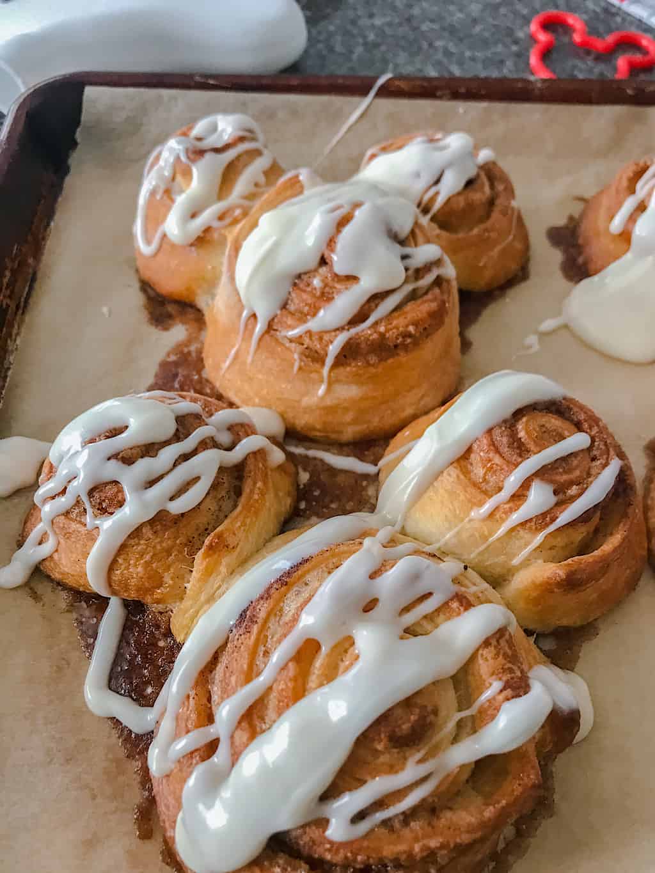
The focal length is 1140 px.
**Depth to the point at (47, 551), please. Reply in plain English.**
Roughly 0.252 m from the viewpoint.

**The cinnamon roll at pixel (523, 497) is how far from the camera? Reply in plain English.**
Approximately 0.238 m.

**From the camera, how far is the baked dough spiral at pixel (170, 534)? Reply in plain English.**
Close to 0.242 m.

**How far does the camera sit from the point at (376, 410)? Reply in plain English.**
Depth: 0.269 m.

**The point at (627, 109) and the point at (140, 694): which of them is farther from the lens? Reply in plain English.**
The point at (627, 109) is further.

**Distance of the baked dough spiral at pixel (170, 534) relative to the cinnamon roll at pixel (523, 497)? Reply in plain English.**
Somewhere around 0.074 m.

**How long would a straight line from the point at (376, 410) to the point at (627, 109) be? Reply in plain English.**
Straight line: 0.130 m.

